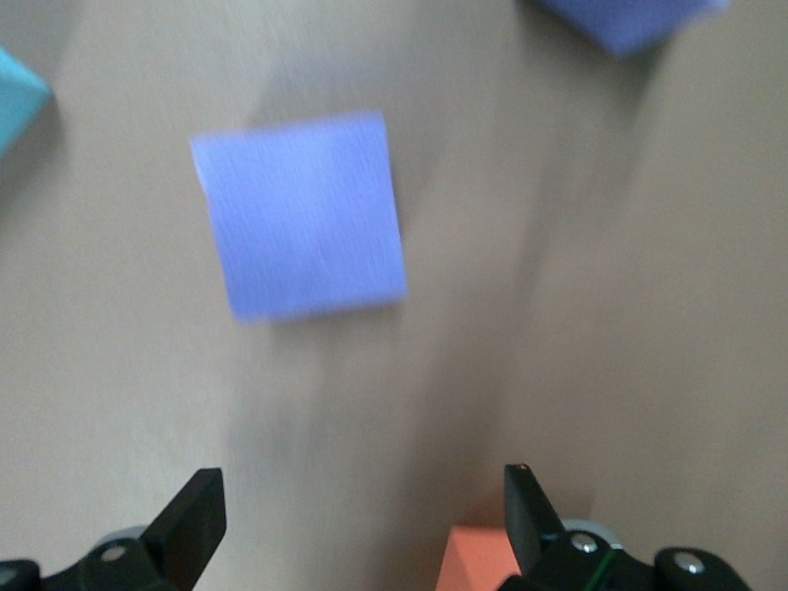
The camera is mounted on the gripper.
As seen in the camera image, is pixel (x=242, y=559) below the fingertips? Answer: Yes.
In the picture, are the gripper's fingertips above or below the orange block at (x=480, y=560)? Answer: In the picture, the gripper's fingertips are above the orange block at (x=480, y=560).
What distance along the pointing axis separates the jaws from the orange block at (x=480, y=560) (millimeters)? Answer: The orange block at (x=480, y=560) is 70 mm ahead.
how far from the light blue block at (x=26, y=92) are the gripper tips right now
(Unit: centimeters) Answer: About 18 cm from the light blue block at (x=26, y=92).
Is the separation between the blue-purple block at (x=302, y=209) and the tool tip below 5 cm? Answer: No
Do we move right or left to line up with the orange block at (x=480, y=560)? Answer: Hmm, right.
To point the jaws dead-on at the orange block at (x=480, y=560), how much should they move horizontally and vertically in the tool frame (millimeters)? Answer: The sideways and vertical offset from the gripper's axis to the orange block at (x=480, y=560) is 55 mm right and 85 mm down.
